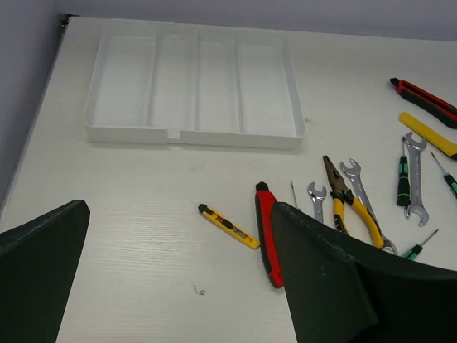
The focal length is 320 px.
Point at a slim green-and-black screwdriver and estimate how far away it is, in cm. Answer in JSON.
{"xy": [449, 177], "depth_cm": 52.6}
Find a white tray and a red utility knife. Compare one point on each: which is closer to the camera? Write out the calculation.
White tray: at (175, 83), depth: about 60.3 cm
Red utility knife: at (265, 200), depth: about 47.4 cm
Compare the depths: 47.4 < 60.3
Answer: red utility knife
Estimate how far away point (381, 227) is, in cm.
48.2
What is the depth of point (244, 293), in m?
0.426
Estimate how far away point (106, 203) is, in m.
0.482
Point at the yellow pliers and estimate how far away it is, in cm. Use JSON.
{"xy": [342, 195], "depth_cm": 49.3}
